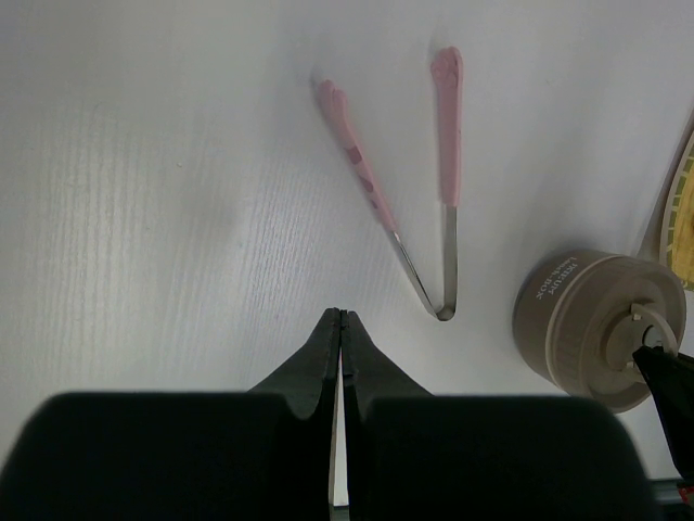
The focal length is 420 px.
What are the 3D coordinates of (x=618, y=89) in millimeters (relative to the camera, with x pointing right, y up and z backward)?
(210, 136, -325)

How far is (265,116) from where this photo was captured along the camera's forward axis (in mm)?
243

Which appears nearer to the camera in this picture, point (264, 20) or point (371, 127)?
point (264, 20)

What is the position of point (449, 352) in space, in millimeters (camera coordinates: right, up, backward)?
(79, -69, -333)

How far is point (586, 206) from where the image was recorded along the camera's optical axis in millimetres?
344

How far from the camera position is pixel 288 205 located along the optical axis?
0.261 metres

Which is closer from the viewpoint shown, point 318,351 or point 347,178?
point 318,351

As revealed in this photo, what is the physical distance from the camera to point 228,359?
0.273 meters

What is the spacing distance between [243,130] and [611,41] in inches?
11.01

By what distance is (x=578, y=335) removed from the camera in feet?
0.953

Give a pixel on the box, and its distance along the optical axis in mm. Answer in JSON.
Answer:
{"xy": [545, 317], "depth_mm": 310}

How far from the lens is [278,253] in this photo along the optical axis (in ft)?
0.874

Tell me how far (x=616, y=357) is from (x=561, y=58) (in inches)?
8.63

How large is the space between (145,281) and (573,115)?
320 millimetres

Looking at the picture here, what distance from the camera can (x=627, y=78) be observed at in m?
0.325

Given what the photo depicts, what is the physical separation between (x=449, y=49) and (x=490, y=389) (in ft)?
0.870

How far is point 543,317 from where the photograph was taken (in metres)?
0.312

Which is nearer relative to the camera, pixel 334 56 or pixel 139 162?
pixel 139 162
